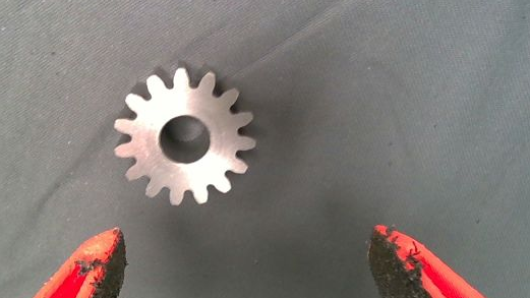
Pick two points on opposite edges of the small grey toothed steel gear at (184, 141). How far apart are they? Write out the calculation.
True size ≈ 3.6 cm
Opposite edges: (179, 68), (188, 189)
Size in pixels = sqrt((188 - 179)^2 + (189 - 68)^2) = 121 px
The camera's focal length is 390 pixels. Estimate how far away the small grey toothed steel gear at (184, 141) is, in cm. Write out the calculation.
Depth = focal length * true size / size in pixels = 390 * 3.6 / 121 = 11.6 cm
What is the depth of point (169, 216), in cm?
14.7
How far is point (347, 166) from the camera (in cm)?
14.6
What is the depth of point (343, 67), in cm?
13.6
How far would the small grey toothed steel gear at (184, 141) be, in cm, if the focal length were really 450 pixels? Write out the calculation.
Depth = focal length * true size / size in pixels = 450 * 3.6 / 121 = 13.4 cm
